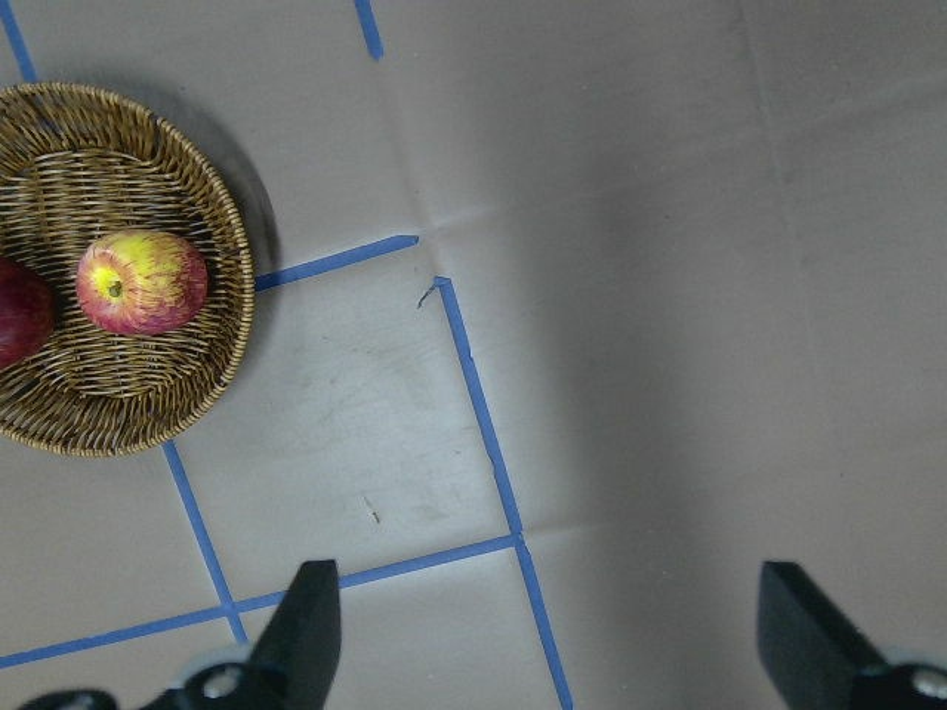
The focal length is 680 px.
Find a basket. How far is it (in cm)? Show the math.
Position in the image: (93, 166)
Endpoints: (126, 99), (126, 453)
Apparent size = 453 - 99 = 354 px
Actual size: about 24.0 cm
Depth = focal length * actual size / apparent size = 680 * 24.0 / 354 = 46.1 cm
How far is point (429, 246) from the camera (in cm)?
48.7
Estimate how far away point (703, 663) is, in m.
0.534
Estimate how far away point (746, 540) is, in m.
0.512
